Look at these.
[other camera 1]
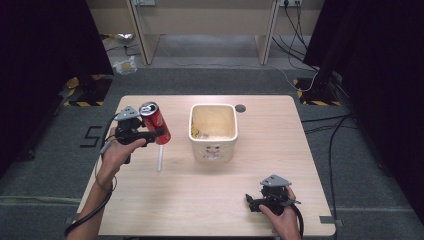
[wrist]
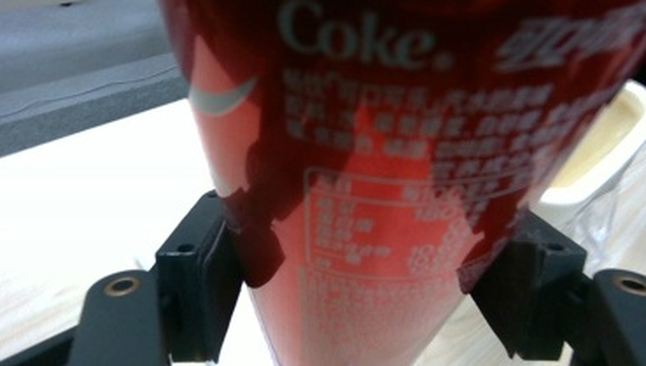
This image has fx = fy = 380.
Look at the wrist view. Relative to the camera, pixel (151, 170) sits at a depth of 347 millimeters.
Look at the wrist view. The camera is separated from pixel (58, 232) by 294 millimeters.
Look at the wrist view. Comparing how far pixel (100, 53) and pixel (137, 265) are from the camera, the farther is pixel (100, 53).
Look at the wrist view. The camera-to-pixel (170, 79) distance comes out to 1570 millimeters.
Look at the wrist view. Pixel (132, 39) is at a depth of 1755 millimeters.
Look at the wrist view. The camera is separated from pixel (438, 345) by 263 millimeters.
